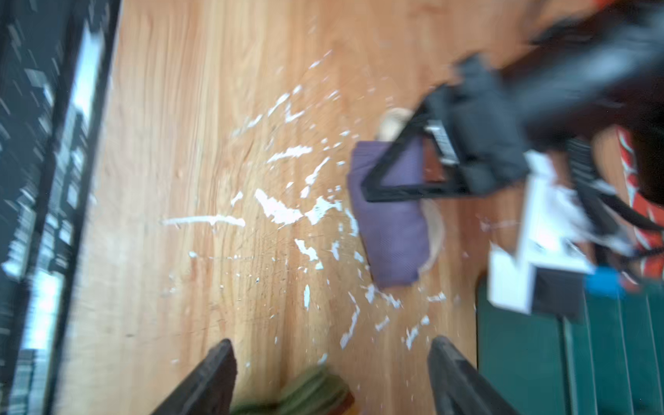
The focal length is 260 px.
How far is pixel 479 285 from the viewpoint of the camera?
0.269 meters

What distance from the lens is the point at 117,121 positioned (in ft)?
0.552

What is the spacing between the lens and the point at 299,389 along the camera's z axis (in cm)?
16.5

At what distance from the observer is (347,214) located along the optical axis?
0.224 metres

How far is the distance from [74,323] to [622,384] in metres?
0.430

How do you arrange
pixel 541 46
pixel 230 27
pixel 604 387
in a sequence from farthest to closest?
pixel 604 387
pixel 230 27
pixel 541 46

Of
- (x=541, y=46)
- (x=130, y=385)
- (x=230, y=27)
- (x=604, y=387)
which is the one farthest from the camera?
(x=604, y=387)

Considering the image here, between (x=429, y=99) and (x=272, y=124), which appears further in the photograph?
(x=272, y=124)

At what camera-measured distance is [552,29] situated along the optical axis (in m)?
0.132

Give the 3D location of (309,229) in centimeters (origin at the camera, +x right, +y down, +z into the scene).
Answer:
(-1.8, 1.7, 20.9)

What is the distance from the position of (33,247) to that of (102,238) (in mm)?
33

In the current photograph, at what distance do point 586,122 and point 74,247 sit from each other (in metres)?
0.293

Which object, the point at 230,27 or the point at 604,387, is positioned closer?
the point at 230,27

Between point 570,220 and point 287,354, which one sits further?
point 287,354

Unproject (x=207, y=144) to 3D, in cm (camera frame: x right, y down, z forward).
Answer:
(-8.9, -4.3, 18.8)

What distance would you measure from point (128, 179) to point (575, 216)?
0.266m

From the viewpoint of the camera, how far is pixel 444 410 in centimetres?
8.5

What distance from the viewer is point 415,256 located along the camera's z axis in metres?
0.195

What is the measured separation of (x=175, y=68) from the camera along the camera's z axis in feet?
0.610

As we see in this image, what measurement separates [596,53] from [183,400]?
203 mm

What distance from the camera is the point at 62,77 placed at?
0.163 m

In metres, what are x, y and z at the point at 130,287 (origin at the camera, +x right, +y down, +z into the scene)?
(-0.122, 0.046, 0.160)

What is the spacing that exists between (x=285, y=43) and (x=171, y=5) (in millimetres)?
85
